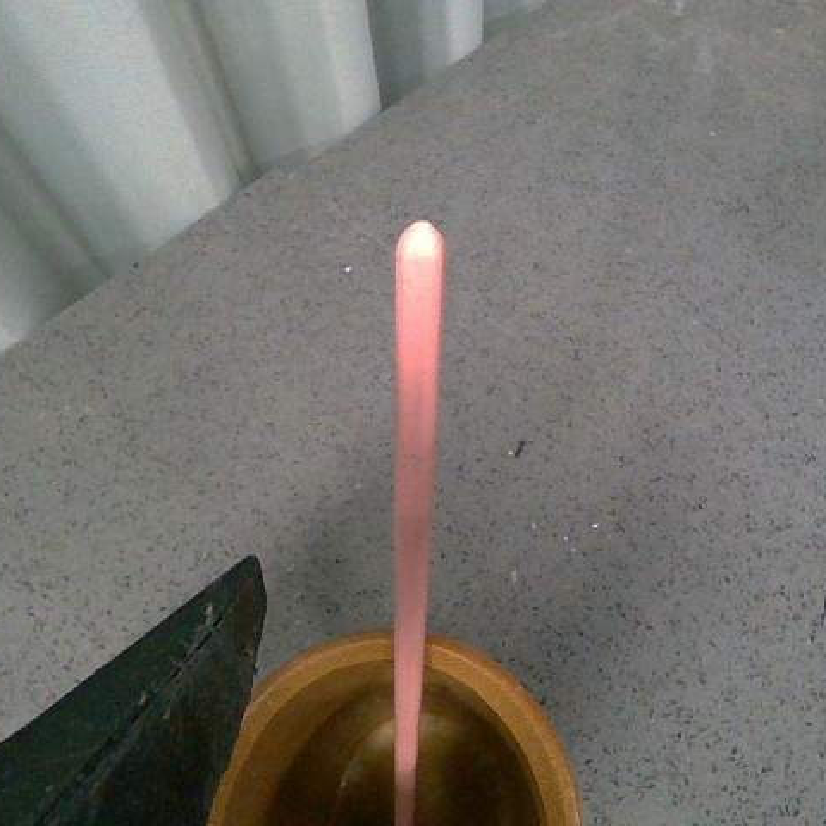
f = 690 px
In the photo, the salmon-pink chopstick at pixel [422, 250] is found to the left of the gripper.
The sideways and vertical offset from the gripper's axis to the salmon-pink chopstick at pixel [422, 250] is 1.6 centimeters left and 4.0 centimeters up.
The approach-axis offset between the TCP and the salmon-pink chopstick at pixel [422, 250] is 2.7 centimeters.
